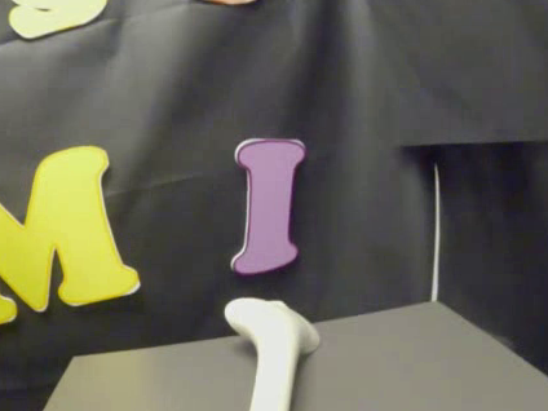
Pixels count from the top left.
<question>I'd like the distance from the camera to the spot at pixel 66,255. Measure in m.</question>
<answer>0.685 metres</answer>
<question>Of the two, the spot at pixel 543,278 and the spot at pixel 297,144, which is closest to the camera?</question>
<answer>The spot at pixel 543,278</answer>
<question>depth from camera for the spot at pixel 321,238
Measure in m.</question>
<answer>0.850 metres</answer>
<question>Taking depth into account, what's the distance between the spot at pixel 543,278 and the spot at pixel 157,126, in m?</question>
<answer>0.710 metres</answer>
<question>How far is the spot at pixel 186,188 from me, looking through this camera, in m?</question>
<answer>0.759 metres</answer>
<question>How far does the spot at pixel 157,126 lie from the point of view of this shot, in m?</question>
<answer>0.734 metres</answer>
